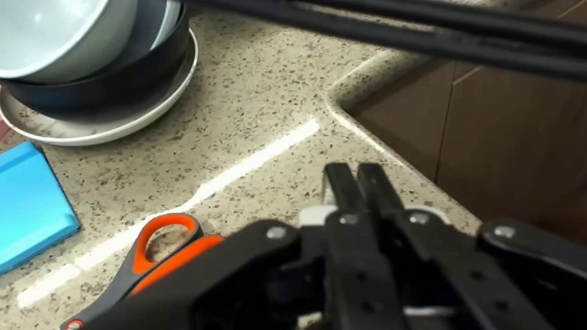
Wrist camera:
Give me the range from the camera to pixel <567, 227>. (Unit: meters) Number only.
1.310
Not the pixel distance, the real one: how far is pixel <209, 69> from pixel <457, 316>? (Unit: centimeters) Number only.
40.9
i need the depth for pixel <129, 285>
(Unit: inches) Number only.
12.7
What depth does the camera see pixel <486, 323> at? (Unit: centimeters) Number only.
8.9
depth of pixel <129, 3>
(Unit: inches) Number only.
15.3
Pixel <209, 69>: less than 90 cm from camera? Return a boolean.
true
